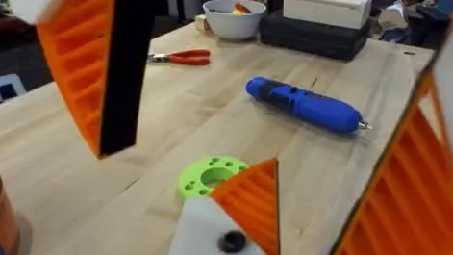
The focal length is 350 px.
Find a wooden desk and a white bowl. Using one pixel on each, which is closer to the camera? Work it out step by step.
Wooden desk: at (57, 146), depth ≈ 47.7 cm
White bowl: at (235, 17), depth ≈ 79.7 cm
Comparison: 47.7 < 79.7
Closer to the camera: wooden desk
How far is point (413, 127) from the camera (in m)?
0.11
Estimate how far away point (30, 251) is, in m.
0.34
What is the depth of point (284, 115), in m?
0.58
